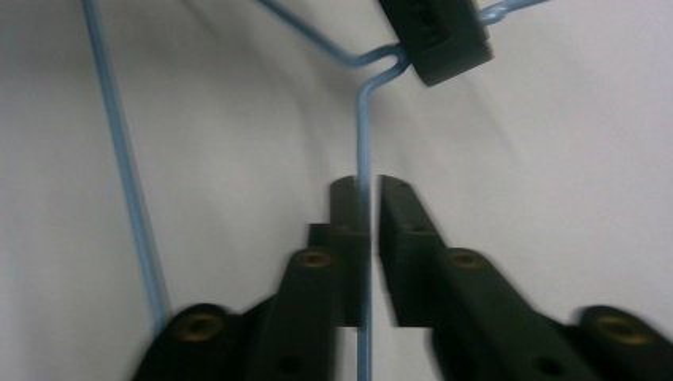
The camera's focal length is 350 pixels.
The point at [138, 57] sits 16.3 centimeters from the camera.
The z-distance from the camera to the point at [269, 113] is 16.1 centimeters.
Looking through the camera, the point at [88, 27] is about 16.6 centimeters away.
